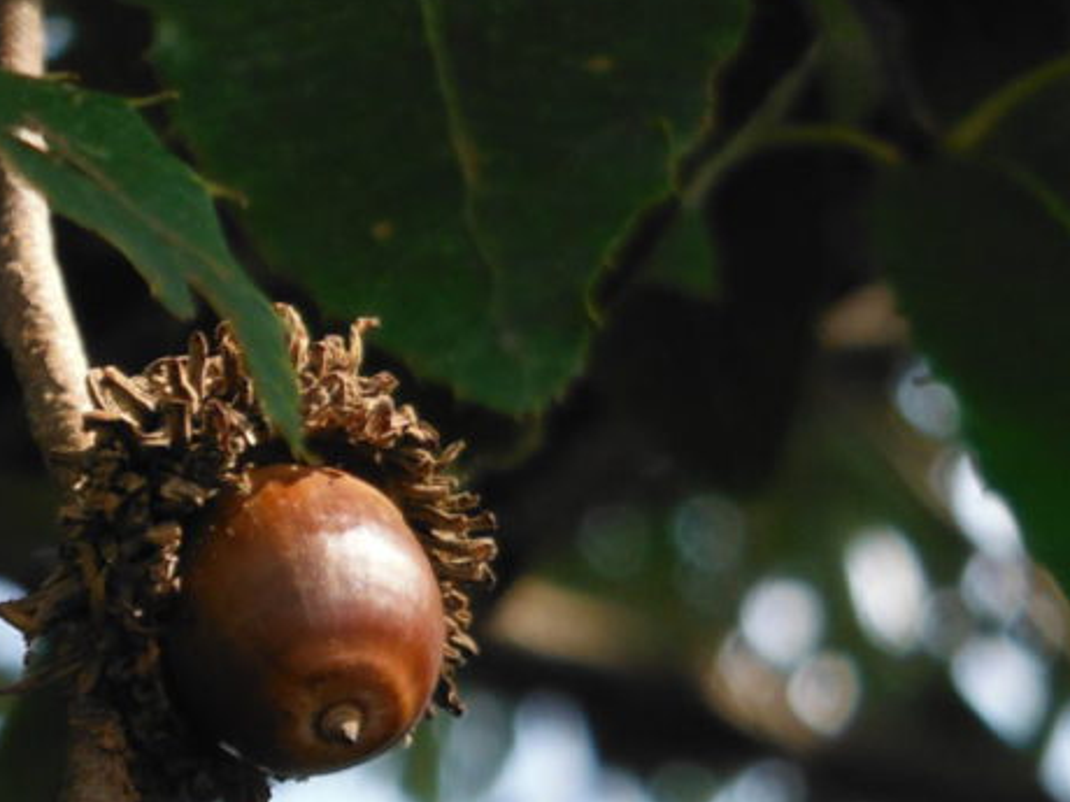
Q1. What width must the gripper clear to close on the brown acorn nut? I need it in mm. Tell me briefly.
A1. roughly 19 millimetres

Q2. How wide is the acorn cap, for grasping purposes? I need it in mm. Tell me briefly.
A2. Around 29 millimetres across.

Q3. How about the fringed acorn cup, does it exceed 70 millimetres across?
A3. no

